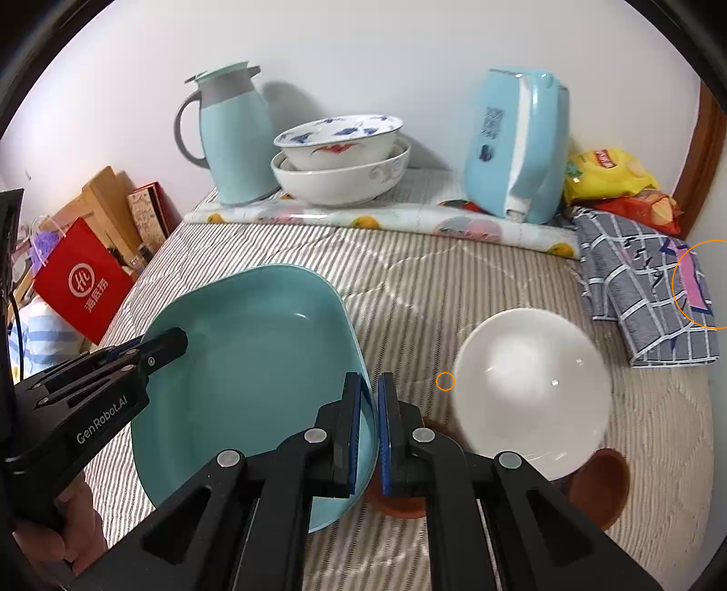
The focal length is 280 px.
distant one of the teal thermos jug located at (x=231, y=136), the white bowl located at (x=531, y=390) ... the teal thermos jug
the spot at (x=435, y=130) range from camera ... 39cm
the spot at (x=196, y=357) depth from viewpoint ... 17cm
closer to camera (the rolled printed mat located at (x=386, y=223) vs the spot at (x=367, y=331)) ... the spot at (x=367, y=331)
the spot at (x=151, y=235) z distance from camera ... 64cm
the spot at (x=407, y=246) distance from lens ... 32cm
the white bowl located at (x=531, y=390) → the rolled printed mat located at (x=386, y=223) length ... 24cm
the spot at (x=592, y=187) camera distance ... 28cm
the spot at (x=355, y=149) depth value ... 29cm
